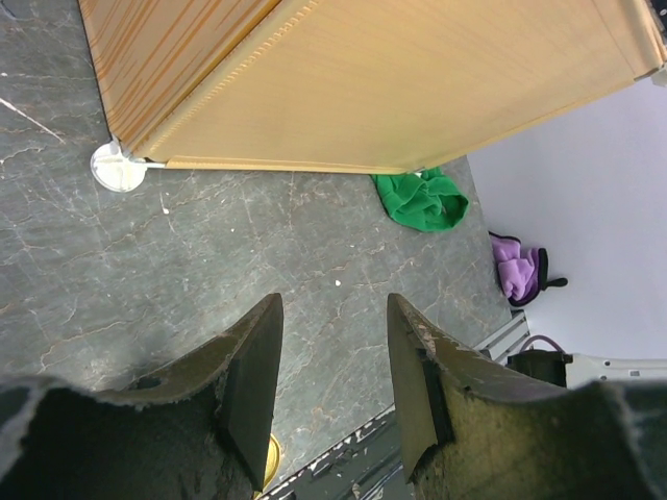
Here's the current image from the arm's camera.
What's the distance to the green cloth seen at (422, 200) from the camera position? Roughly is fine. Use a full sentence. Measured from the camera, the green cloth seen at (422, 200) is 565 mm away.
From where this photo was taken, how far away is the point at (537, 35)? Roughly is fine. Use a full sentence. The z-distance from the camera to the point at (537, 35) is 253 mm.
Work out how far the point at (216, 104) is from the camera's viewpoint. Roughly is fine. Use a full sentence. The distance between the lens and the point at (216, 104) is 237 mm.
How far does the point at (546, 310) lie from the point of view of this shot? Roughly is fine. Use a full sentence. The z-distance from the camera to the point at (546, 310) is 799 mm.
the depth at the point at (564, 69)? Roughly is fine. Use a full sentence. The point at (564, 69) is at a depth of 321 mm.
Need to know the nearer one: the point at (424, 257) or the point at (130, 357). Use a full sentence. Of the point at (424, 257) and the point at (130, 357), the camera is closer to the point at (130, 357).
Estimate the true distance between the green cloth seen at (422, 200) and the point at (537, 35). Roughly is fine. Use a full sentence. The direct distance between the green cloth seen at (422, 200) and the point at (537, 35) works out to 319 mm.
